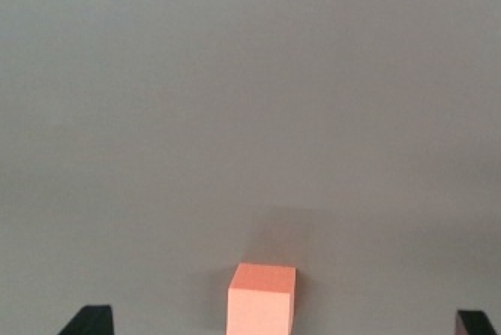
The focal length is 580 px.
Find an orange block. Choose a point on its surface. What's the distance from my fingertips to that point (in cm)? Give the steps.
Where the fingertips would meet: pixel (289, 320), depth: about 16.4 cm
Orange block: pixel (261, 287), depth: about 57.0 cm
Forward = object depth - fingertip depth = 57.0 - 16.4 = 40.6 cm
Right of the fingertips: about -5.4 cm
Down from the fingertips: about 11.6 cm
Distance = sqrt(forward^2 + right^2 + down^2) = sqrt(40.6^2 + (-5.4)^2 + 11.6^2) = 42.6 cm
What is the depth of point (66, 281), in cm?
62.5
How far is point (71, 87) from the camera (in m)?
0.59
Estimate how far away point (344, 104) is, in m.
0.58
